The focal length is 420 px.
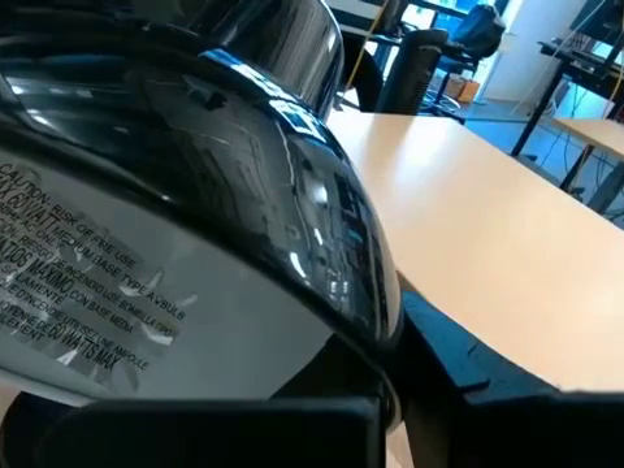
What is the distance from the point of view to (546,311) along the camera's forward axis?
0.57m

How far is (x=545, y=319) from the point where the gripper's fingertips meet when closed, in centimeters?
54.7

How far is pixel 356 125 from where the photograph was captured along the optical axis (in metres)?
0.95

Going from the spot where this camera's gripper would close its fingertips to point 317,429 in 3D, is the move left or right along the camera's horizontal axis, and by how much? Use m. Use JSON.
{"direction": "left", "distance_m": 0.020}

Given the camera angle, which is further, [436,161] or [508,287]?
[436,161]

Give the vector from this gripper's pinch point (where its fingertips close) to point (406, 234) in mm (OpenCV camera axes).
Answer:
(124, -18, 526)

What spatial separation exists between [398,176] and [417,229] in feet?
0.57

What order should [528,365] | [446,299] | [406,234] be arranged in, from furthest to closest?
[406,234], [446,299], [528,365]

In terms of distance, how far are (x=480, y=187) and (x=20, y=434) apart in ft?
2.67

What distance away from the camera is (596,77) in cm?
268.2

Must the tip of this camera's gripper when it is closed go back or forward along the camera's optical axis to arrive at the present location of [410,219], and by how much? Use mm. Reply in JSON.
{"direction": "forward", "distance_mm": 566}

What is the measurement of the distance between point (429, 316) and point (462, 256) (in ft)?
1.89

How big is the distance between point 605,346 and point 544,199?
437 millimetres

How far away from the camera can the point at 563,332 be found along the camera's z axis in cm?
54.3

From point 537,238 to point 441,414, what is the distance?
781mm

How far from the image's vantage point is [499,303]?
55.7 centimetres

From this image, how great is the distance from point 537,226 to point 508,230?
3.47 inches

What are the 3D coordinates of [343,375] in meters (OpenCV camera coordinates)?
(0.005, 0.021, 0.064)

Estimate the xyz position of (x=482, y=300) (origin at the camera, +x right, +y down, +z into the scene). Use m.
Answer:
(0.232, 0.091, 0.552)

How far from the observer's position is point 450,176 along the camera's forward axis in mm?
860

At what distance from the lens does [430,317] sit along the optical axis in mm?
84

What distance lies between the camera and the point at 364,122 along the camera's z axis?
3.212 ft

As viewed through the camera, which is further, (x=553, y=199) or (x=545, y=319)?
(x=553, y=199)

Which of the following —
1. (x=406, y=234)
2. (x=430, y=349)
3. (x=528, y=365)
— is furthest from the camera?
(x=406, y=234)

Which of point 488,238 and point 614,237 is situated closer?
point 488,238

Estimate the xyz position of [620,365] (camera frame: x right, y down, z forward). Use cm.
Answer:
(40.8, 17.5, 51.7)

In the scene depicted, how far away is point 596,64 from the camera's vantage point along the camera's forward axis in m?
2.67
